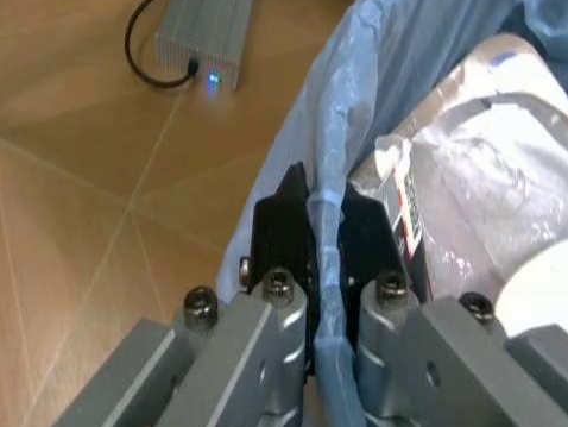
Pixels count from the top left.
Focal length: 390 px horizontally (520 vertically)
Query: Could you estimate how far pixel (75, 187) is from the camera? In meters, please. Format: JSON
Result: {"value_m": 0.509}
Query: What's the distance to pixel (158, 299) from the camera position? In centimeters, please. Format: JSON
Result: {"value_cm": 48.6}
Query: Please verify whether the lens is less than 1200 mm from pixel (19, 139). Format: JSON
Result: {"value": true}
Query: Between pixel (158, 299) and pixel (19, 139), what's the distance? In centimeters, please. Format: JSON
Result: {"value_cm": 25.5}
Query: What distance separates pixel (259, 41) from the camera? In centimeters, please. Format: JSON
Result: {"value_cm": 69.9}
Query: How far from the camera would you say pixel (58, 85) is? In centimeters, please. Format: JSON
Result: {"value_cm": 55.9}
